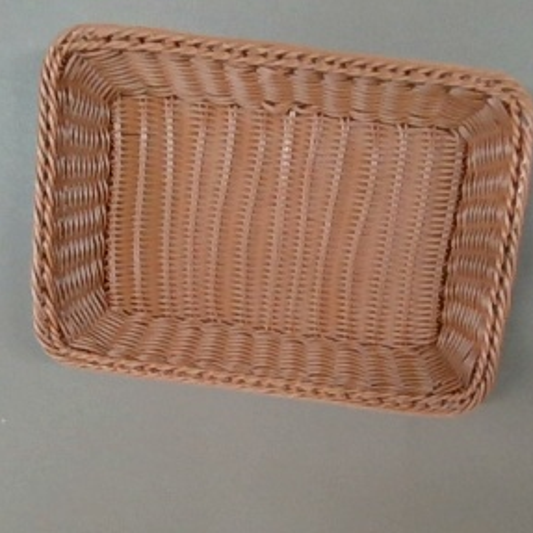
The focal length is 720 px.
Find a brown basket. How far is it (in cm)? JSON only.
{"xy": [272, 218], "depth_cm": 56.6}
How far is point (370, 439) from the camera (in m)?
0.606
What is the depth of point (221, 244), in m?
0.572
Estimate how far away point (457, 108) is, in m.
0.515
